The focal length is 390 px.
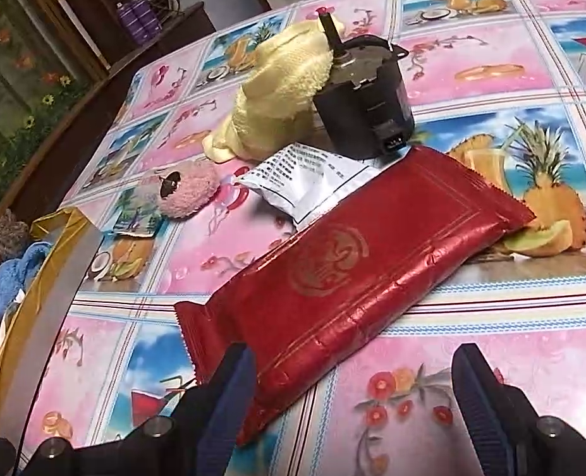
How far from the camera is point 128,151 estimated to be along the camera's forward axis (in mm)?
477

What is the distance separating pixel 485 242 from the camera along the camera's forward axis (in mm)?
151

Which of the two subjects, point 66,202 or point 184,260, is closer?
point 184,260

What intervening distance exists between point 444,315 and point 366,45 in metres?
0.18

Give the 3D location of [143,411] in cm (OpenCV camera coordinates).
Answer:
(-9.0, 9.8, 19.9)

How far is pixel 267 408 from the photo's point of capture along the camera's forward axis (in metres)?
0.15

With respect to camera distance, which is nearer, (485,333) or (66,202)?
(485,333)

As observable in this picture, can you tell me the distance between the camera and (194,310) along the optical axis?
0.20 meters

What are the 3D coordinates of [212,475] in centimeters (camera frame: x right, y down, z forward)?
(-2.1, 5.4, 7.7)

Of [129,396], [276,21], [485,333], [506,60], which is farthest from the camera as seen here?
[276,21]

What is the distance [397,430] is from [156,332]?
0.16 metres

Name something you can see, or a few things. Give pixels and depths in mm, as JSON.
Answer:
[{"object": "white sachet", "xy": [308, 182], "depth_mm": 224}, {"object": "dark motor-like block", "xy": [364, 98], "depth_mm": 205}, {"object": "red packet", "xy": [358, 263], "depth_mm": 164}]

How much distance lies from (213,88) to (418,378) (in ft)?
1.41

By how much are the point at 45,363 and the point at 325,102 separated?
0.30m

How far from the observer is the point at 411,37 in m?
0.33

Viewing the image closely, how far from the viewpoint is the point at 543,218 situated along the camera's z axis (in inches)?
6.16

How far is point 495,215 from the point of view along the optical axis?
0.15m

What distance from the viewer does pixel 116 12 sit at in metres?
1.27
